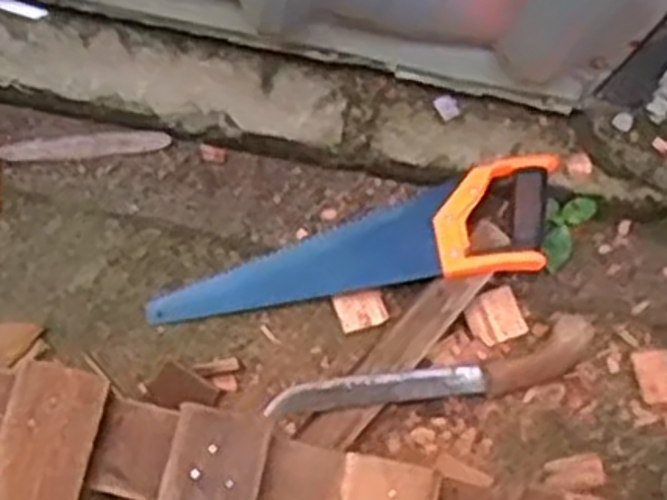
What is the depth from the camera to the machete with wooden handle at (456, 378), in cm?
106.4
